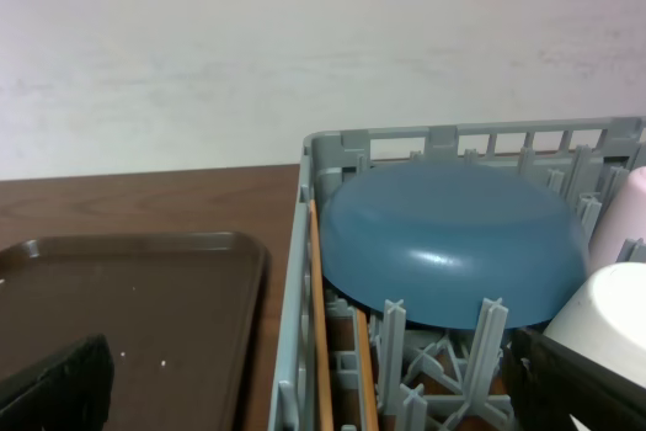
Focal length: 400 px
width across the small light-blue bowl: 16.9 cm
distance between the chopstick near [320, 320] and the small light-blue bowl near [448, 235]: 9.4 cm
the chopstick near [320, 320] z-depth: 25.0 cm
